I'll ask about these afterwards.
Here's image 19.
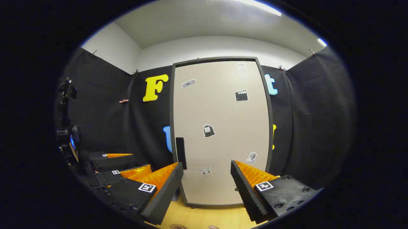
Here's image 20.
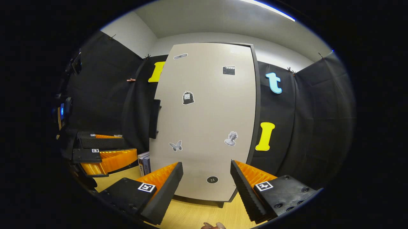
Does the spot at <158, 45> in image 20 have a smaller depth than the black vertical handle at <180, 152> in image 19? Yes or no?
No

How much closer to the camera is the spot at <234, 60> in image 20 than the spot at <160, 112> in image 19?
63.3cm

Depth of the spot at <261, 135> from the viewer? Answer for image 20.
Approx. 90.4cm

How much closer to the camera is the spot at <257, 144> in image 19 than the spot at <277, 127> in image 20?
56.6cm

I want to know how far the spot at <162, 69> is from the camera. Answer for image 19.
Approx. 105.3cm

